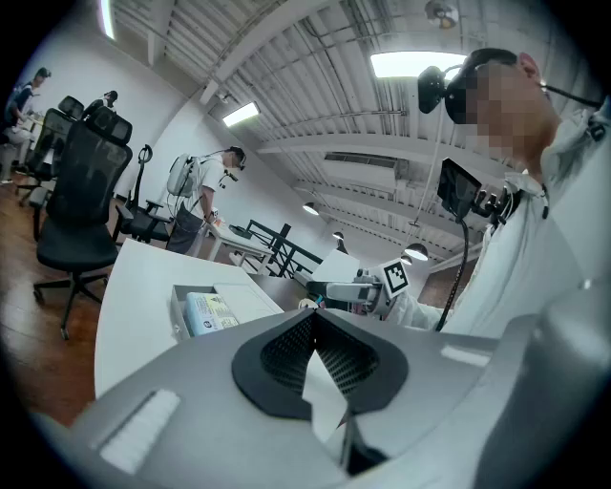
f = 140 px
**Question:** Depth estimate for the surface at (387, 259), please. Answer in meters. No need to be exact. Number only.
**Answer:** 4.51

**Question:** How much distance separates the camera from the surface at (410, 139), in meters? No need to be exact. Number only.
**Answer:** 1.50

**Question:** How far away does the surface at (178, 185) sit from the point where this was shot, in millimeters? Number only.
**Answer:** 1030

